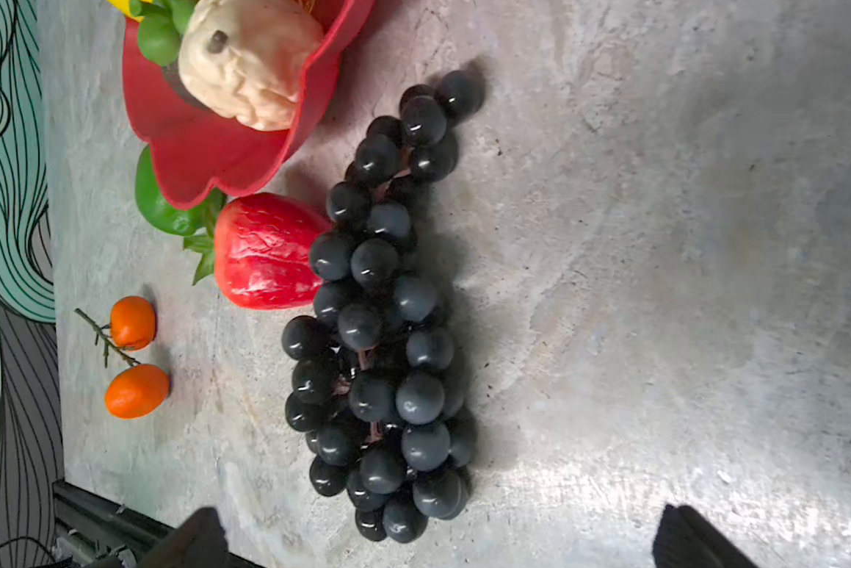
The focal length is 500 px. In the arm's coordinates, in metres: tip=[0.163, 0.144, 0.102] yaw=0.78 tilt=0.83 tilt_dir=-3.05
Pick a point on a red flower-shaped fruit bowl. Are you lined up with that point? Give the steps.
Red flower-shaped fruit bowl: pixel (206, 152)
Where the gripper would land, going straight down: (620, 413)
Offset right in the image ≈ -0.230 m
Offset up in the image ≈ 0.110 m
Image right, in the arm's axes = (cos(yaw), sin(yaw)) = (cos(0.78), sin(0.78)) = (0.711, 0.703)
Image up, in the arm's axes = (-sin(yaw), cos(yaw)) = (-0.703, 0.711)
Move = offset right × image right + offset up × image up = -0.230 × (0.711, 0.703) + 0.110 × (-0.703, 0.711) = (-0.241, -0.083) m
Target = tip + move = (0.163, 0.144) + (-0.241, -0.083) = (-0.078, 0.061) m
Length of the move = √((-0.241)² + (-0.083)²) = 0.255 m
Lined up (within 0.02 m)? 0.255 ≥ 0.02, so no
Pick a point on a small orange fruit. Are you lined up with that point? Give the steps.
Small orange fruit: pixel (137, 391)
Where the gripper would land, going straight down: (620, 413)
Offset right in the image ≈ -0.365 m
Offset up in the image ≈ -0.044 m, after correcting for the viewing angle (in raw pixels, the point is above the landing spot)
Image right, in the arm's axes = (cos(yaw), sin(yaw)) = (cos(0.78), sin(0.78)) = (0.711, 0.703)
Image up, in the arm's axes = (-sin(yaw), cos(yaw)) = (-0.703, 0.711)
Move = offset right × image right + offset up × image up = -0.365 × (0.711, 0.703) + (-0.044) × (-0.703, 0.711) = (-0.229, -0.288) m
Target = tip + move = (0.163, 0.144) + (-0.229, -0.288) = (-0.066, -0.144) m
Length of the move = √((-0.229)² + (-0.288)²) = 0.368 m
Lined up (within 0.02 m)? 0.368 ≥ 0.02, so no
